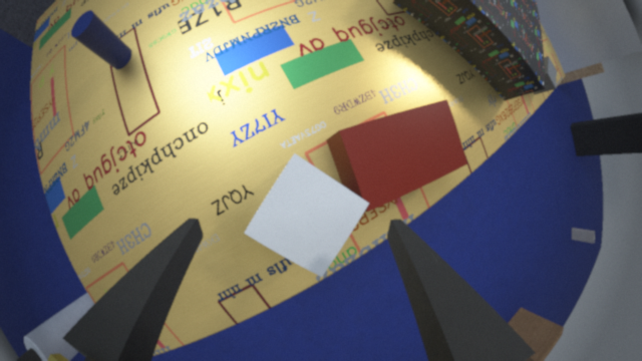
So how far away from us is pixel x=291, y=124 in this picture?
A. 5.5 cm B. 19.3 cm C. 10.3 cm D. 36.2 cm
B
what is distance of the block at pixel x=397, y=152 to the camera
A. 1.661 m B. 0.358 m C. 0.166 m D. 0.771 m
C
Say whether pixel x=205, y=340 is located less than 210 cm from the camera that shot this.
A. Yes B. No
A
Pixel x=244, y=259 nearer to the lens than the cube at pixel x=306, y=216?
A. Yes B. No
B
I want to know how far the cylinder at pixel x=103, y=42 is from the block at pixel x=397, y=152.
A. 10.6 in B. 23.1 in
A
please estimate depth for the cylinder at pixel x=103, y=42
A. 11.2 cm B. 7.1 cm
A
